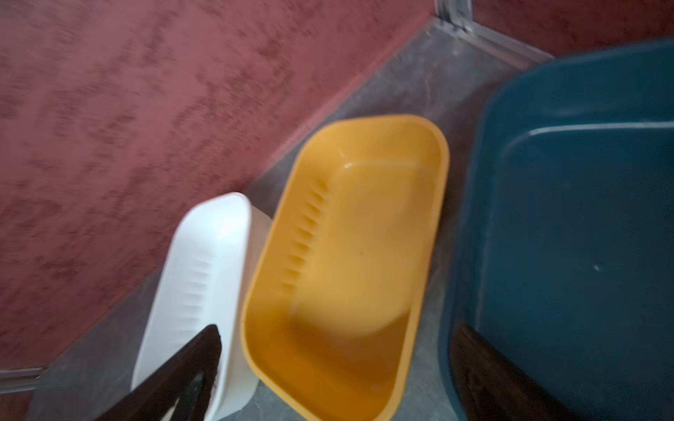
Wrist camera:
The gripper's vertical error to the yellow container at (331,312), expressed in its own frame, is 12cm down.
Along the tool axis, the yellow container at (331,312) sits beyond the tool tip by 12cm.
